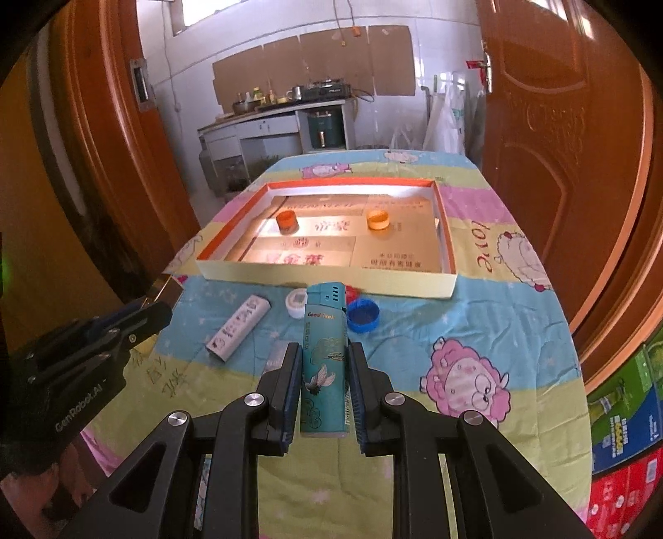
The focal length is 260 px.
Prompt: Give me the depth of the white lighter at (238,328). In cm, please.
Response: Maybe 23.4 centimeters.

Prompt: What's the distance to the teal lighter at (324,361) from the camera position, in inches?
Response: Approximately 4.4 inches.

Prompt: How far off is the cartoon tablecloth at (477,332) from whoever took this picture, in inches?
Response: Its depth is about 7.9 inches.

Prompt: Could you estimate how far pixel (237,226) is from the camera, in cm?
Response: It's 36.8 centimeters away.

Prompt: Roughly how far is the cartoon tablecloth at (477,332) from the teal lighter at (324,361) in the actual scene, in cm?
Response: roughly 16.2 centimeters

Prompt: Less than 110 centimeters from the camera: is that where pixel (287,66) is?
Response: No.

